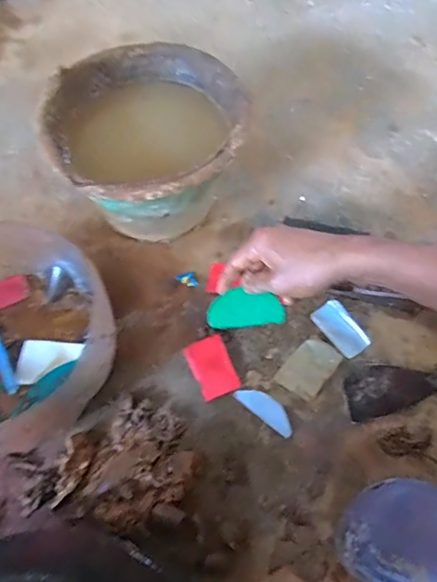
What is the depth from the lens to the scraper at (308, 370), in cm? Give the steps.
Edges: (327, 343), (290, 392)
True span across the line of sight ~ 7.6 cm
Span in the image = sqrt((327 - 290)**2 + (392 - 343)**2) = 61 px
Focal length ~ 470 px
Distance from the camera = focal length * true span / span in the image = 470 * 7.6 / 61 = 58.6 cm
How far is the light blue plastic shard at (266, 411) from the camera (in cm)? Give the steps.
Edges: (237, 390), (291, 435)
True span across the line of sight ~ 8.4 cm
Span in the image = sqrt((291 - 237)**2 + (435 - 390)**2) = 70 px
Distance from the camera = focal length * true span / span in the image = 470 * 8.4 / 70 = 56.4 cm
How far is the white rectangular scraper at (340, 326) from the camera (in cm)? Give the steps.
Edges: (321, 306), (360, 353)
True span across the line of sight ~ 7.9 cm
Span in the image = sqrt((360 - 321)**2 + (353 - 306)**2) = 61 px
Distance from the camera = focal length * true span / span in the image = 470 * 7.9 / 61 = 60.9 cm
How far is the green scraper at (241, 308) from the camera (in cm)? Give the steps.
Edges: (206, 316), (285, 308)
True span across the line of sight ~ 8.9 cm
Span in the image = sqrt((285 - 206)**2 + (316 - 308)**2) = 79 px
Distance from the camera = focal length * true span / span in the image = 470 * 8.9 / 79 = 52.9 cm
